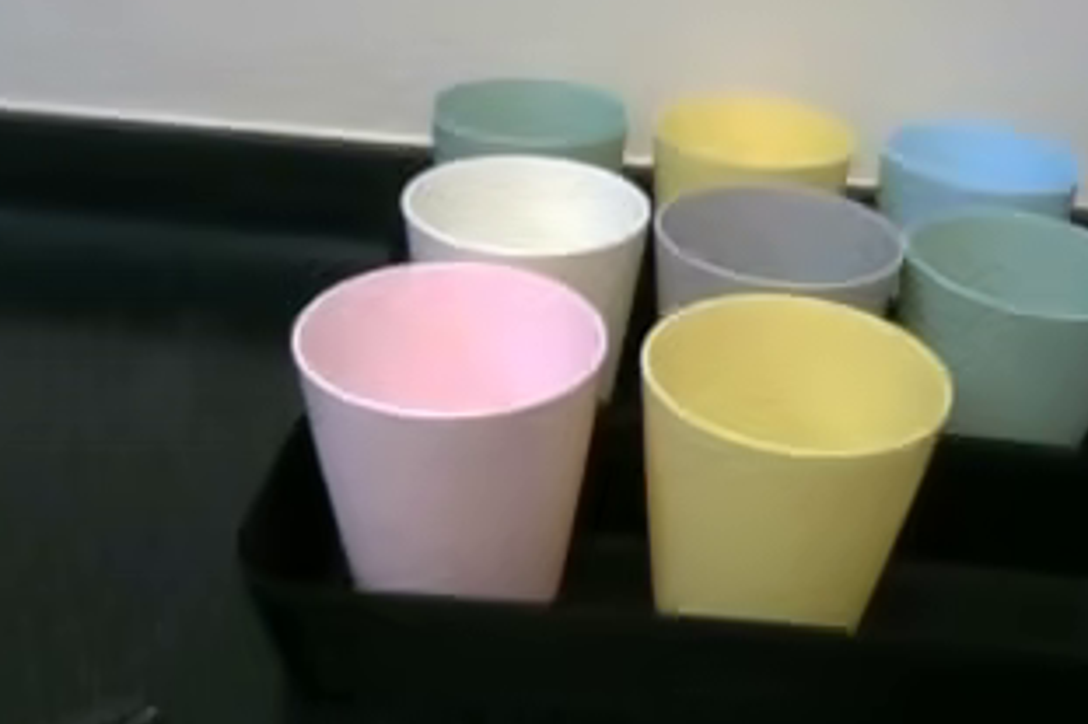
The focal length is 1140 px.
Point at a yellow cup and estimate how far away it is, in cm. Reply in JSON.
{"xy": [799, 389], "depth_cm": 31.8}
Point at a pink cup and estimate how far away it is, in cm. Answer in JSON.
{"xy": [449, 351], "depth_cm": 31.8}
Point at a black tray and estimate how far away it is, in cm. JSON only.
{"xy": [1054, 669], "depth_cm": 26.9}
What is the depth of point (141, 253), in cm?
50.2
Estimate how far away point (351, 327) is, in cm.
29.8
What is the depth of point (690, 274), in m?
0.33
